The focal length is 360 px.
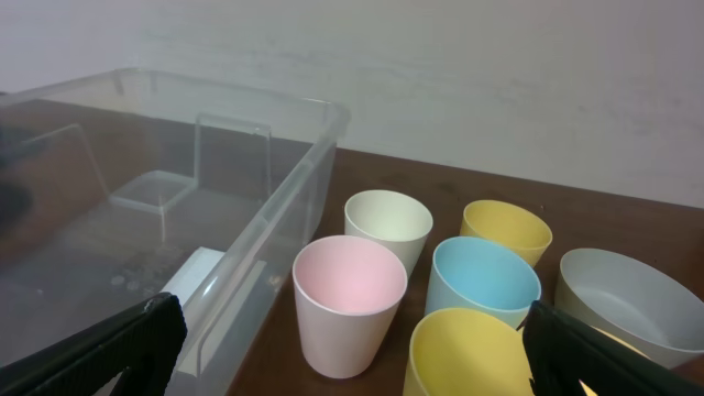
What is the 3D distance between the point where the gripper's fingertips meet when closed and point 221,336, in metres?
0.139

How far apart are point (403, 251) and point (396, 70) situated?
36.3 centimetres

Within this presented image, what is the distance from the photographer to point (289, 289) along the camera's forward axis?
330 millimetres

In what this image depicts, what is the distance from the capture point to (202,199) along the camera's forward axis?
43.1 cm

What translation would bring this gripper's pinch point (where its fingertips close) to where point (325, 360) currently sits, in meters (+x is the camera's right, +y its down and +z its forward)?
(-0.016, 0.079, 0.153)

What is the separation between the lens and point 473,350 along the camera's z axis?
22.6cm

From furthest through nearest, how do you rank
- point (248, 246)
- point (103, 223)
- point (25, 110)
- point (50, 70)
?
point (50, 70)
point (103, 223)
point (25, 110)
point (248, 246)

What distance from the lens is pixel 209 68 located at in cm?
59.7

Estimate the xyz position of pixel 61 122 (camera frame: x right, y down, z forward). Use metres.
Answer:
(-0.271, -0.070, 0.332)

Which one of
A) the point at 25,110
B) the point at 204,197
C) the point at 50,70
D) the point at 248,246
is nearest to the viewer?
the point at 248,246

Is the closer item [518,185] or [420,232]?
[420,232]

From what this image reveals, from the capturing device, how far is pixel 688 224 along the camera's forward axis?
0.535 m

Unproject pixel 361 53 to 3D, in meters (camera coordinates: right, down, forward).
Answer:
(0.019, -0.221, 0.551)

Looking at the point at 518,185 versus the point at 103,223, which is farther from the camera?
the point at 518,185

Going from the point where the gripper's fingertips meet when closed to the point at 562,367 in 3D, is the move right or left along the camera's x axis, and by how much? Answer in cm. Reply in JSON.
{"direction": "right", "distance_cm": 4.6}

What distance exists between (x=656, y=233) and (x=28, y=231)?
29.83 inches

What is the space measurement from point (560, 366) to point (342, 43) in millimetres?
547

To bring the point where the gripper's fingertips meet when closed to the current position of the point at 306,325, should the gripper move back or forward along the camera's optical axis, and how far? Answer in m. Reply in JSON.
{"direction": "forward", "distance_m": 0.140}

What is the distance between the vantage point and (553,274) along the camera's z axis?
39.7 centimetres

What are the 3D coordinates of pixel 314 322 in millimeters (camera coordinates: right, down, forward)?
(-22, 80, 226)

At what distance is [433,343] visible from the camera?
0.722 feet

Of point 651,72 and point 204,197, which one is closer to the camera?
point 204,197

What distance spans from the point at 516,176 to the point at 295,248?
0.442m

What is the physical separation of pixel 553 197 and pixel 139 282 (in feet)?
1.882

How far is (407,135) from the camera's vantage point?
60.4cm

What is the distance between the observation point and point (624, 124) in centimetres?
54.4

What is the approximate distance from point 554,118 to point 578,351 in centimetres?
57.8
